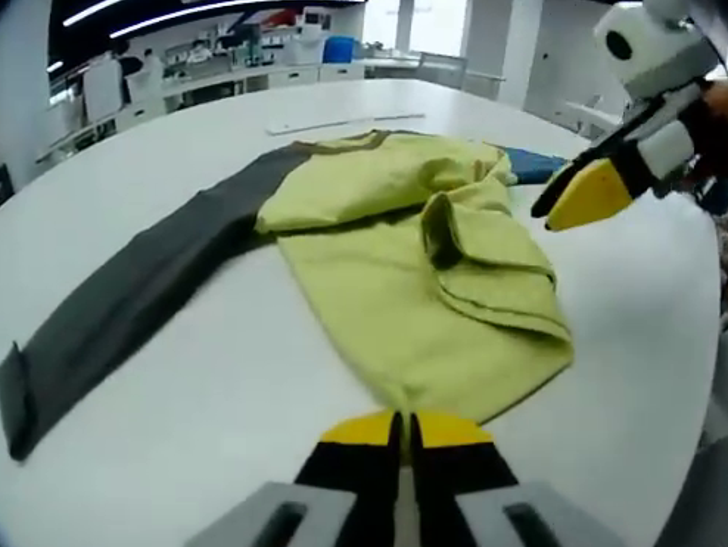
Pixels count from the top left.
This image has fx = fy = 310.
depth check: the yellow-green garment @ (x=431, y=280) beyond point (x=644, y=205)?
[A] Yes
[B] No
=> [B] No
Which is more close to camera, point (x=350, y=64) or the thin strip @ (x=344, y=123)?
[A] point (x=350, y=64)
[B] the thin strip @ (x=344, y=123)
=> [B] the thin strip @ (x=344, y=123)
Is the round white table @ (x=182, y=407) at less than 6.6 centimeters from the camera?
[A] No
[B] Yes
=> [A] No
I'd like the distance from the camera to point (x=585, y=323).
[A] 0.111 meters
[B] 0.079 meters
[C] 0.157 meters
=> [C] 0.157 meters
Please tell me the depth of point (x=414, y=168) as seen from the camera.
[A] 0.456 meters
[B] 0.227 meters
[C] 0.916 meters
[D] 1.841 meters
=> [B] 0.227 meters
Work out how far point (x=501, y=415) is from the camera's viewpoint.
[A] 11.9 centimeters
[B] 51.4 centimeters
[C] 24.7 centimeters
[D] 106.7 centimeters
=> [A] 11.9 centimeters
